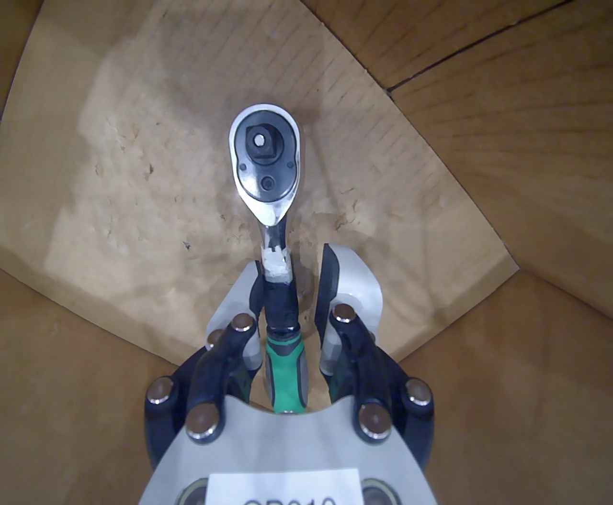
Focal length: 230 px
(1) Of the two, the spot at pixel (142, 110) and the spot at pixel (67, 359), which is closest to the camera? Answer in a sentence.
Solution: Depth-wise, of the spot at pixel (142, 110) and the spot at pixel (67, 359), the nearer is the spot at pixel (142, 110).
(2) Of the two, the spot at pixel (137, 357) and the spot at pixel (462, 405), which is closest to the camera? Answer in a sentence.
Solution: Depth-wise, of the spot at pixel (137, 357) and the spot at pixel (462, 405), the nearer is the spot at pixel (462, 405).
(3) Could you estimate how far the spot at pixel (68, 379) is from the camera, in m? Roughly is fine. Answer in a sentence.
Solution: From the look of it, the spot at pixel (68, 379) is 0.12 meters from the camera.
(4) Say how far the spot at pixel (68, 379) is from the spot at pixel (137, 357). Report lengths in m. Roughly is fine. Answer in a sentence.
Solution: Measured point to point, the spot at pixel (68, 379) and the spot at pixel (137, 357) are 0.04 meters apart.
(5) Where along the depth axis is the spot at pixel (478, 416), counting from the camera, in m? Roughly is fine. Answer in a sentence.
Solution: The spot at pixel (478, 416) lies at roughly 0.12 meters from the camera.
